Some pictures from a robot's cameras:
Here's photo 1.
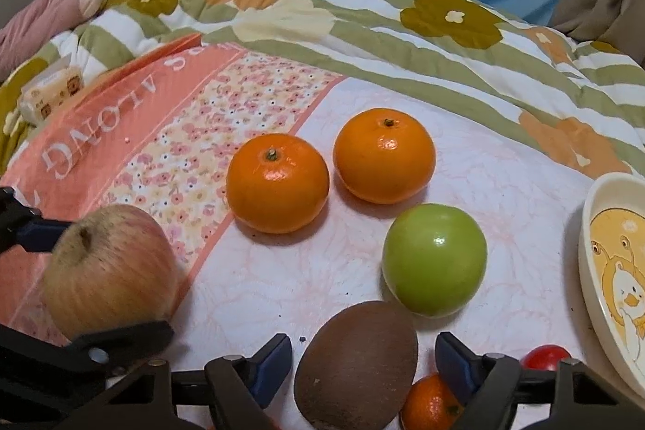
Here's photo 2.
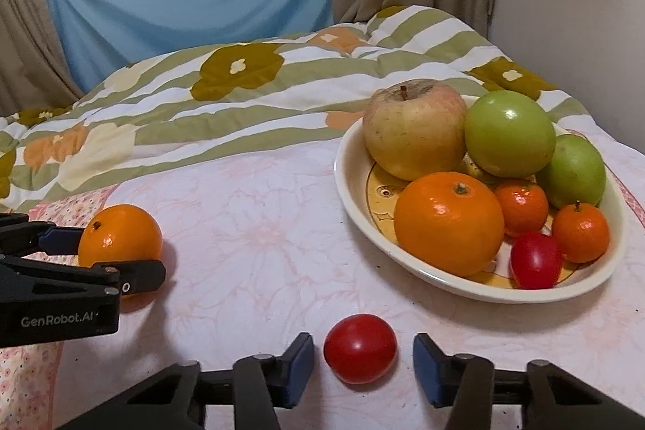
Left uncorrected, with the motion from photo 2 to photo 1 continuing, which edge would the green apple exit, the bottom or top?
Bottom
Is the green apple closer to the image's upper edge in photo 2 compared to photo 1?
Yes
